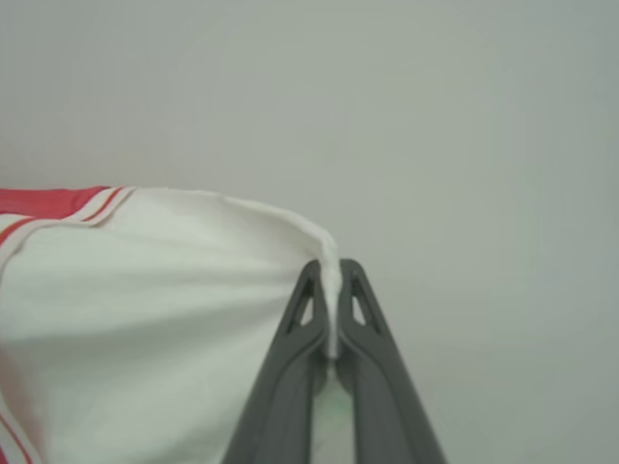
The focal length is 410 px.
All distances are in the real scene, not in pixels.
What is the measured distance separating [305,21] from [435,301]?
0.245 meters

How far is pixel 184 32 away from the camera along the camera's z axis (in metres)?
0.303

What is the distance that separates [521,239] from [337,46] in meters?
0.212

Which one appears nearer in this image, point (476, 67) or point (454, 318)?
point (476, 67)

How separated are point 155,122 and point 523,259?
0.317 m

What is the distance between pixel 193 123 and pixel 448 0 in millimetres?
207

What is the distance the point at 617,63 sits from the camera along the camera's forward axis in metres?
0.289

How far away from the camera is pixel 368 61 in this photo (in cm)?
30.4

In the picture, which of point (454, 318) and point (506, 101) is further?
point (454, 318)

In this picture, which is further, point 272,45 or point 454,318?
point 454,318

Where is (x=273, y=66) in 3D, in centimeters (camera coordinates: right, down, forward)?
(-2.7, -12.3, 30.8)

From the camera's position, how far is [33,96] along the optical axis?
1.052ft

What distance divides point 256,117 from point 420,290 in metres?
0.196

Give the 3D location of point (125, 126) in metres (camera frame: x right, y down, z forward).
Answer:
(-0.143, -0.082, 0.324)

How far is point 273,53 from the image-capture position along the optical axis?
0.306 metres

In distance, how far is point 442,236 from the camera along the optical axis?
0.335 metres

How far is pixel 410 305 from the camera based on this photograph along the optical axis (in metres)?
0.351

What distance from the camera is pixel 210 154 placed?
12.95 inches

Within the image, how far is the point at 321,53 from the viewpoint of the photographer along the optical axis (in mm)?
304

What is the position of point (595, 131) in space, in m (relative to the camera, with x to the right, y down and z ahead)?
(0.220, -0.077, 0.303)
